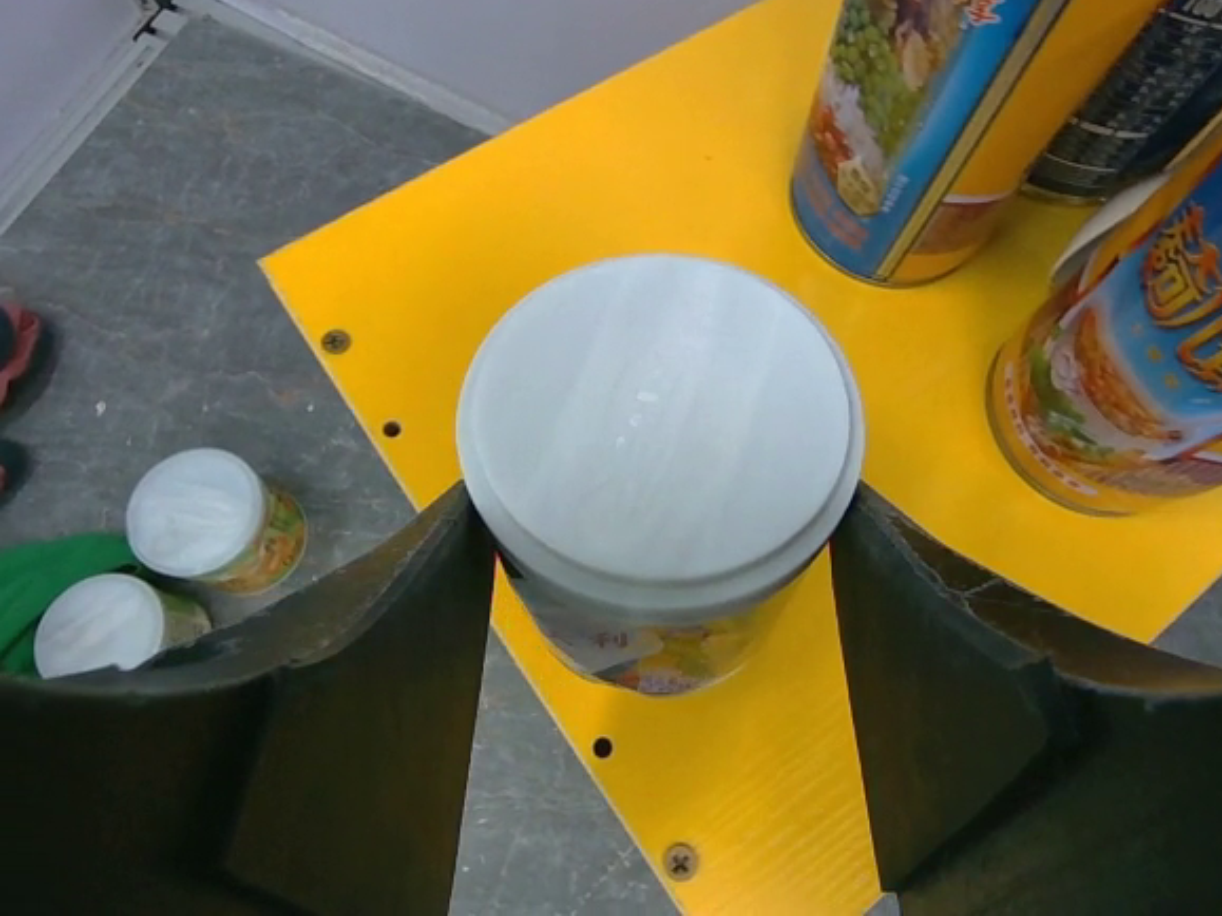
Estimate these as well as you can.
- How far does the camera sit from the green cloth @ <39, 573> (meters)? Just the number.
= 0.494
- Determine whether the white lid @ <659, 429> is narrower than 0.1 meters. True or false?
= True
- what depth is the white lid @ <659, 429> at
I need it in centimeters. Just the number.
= 12.5
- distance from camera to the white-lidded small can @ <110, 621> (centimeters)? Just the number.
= 45.9
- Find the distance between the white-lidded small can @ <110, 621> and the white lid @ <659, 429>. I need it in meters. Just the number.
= 0.474
